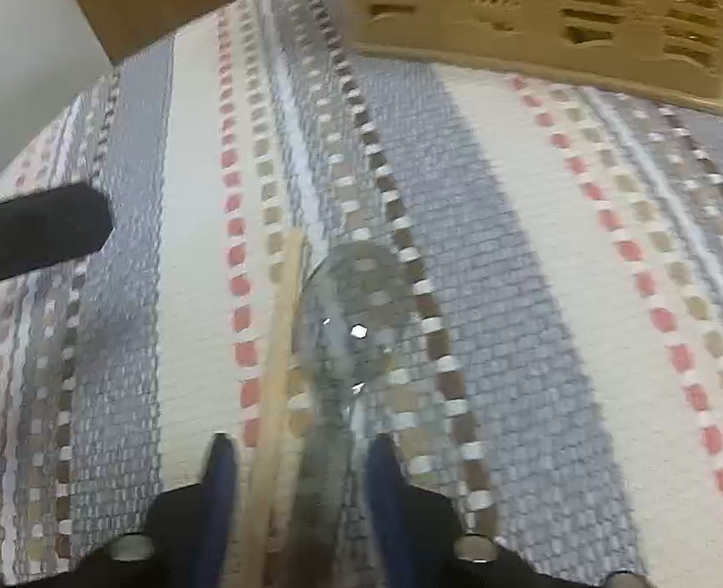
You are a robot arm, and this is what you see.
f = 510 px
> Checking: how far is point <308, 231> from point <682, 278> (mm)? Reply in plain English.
The straight-line distance between point <308, 231> and point <682, 278> is 126 millimetres.
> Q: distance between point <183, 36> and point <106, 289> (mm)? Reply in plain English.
Going straight from point <183, 36> to point <106, 289> covers 187 millimetres.
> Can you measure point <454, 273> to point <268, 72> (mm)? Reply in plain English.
The Euclidean distance from point <454, 273> to point <268, 72> measures 148 millimetres.
